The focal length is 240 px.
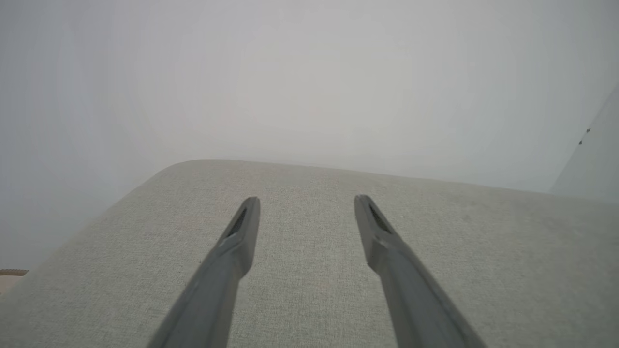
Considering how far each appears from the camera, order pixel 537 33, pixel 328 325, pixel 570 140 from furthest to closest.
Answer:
pixel 570 140, pixel 537 33, pixel 328 325

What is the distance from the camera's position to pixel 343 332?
20.0 centimetres

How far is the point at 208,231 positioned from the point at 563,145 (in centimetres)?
88.3

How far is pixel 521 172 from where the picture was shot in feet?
2.12

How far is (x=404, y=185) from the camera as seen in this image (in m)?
0.41

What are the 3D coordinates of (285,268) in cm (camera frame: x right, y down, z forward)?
(-2.5, 10.9, 24.9)

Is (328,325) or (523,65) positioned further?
(523,65)

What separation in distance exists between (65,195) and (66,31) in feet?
1.34

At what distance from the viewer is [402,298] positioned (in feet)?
0.20

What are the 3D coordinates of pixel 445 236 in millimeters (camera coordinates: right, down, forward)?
(173, 91, 298)

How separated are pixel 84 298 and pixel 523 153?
2.979 feet

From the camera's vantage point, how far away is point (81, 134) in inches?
23.58

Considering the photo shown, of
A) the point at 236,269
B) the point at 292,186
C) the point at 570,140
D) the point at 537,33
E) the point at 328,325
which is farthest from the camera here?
the point at 570,140

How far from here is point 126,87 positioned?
1.837ft

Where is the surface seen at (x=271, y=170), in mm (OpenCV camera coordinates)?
(-70, 10, 446)

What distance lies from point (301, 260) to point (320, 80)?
42.0cm

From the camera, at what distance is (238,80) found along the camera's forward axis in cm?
55.2

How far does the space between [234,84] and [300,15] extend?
8.18 inches

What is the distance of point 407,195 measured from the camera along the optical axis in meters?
0.38

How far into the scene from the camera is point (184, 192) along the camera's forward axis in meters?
0.38

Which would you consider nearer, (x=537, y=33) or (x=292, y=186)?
(x=292, y=186)

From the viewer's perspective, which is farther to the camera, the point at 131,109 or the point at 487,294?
the point at 131,109

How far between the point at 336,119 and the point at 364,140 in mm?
92
